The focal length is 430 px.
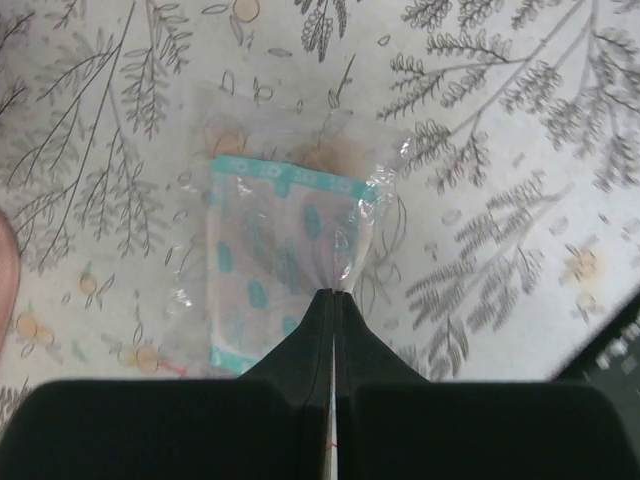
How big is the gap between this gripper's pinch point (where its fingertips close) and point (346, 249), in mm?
18

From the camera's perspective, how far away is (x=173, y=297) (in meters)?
0.185

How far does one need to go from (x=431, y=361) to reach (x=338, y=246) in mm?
61

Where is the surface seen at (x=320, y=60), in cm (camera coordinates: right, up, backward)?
(0.0, 6.1, -14.7)

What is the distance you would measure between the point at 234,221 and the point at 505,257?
0.101 metres

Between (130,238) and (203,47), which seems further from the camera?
(130,238)

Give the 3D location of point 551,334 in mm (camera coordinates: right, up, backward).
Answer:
(86, -35, -154)

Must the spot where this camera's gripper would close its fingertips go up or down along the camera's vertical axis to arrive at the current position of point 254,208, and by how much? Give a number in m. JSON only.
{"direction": "up", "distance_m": 0.032}

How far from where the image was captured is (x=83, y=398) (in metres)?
0.034

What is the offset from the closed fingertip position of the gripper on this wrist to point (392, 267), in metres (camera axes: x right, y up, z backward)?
(0.021, 0.010, -0.012)

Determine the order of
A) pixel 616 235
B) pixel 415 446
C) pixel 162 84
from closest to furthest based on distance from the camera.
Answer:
pixel 415 446
pixel 616 235
pixel 162 84

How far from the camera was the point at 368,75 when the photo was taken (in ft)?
0.476

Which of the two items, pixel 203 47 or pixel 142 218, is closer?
pixel 203 47

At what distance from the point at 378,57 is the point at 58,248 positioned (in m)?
0.155

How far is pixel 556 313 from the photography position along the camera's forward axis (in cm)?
15.2

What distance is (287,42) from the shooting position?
5.83 inches

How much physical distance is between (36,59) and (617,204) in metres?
0.218

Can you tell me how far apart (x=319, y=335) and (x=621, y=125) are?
118 millimetres

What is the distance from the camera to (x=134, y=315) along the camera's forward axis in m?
0.191

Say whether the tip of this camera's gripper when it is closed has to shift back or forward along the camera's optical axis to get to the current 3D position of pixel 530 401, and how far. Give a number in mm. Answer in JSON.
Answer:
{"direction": "back", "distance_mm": 117}

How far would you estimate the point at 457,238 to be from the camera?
15.3 cm

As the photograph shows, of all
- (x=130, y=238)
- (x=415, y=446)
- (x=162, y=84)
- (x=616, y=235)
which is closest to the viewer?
(x=415, y=446)

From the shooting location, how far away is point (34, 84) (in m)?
0.172

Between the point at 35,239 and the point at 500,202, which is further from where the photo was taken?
the point at 35,239

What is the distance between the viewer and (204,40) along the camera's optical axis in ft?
0.506

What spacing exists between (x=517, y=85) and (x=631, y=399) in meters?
0.124

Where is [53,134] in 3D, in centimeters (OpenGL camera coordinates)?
(-10.6, 4.2, -17.6)
